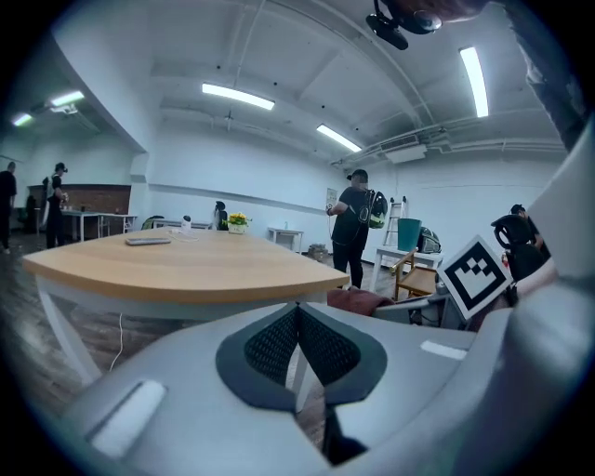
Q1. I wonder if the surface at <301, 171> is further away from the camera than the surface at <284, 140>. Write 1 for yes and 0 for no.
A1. 1

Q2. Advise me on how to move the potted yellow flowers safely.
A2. Hold the pot, not the blooms, and keep it upright.

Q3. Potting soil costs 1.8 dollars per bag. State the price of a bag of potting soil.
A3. 1.8 dollars

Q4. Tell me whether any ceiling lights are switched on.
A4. Yes, several are on.

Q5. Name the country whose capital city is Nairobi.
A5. Kenya

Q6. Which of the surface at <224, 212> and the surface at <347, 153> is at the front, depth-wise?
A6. surface at <224, 212>

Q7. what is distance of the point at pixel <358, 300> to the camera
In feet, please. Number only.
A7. 0.6

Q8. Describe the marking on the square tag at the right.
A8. It has a blocky black-and-white pattern with a thick black border.

